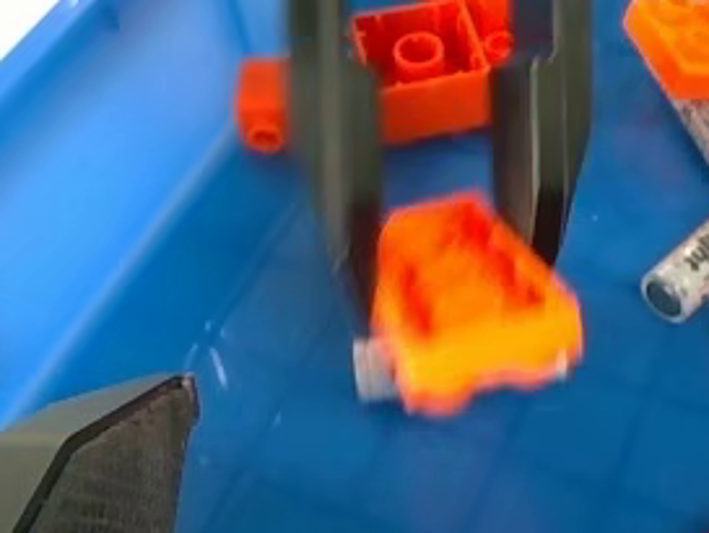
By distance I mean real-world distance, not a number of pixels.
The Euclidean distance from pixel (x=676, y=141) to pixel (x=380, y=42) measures 3 inches.
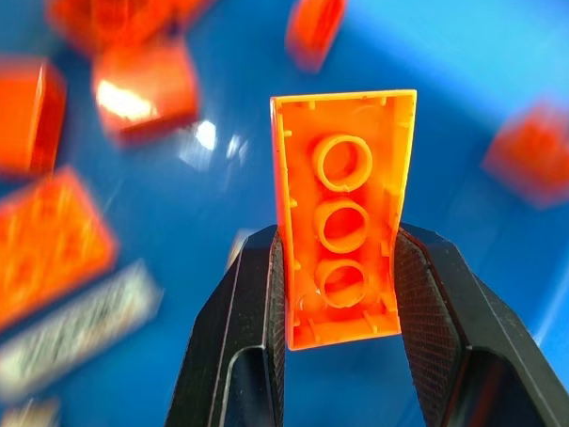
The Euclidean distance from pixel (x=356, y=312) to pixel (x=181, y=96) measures 4 inches.
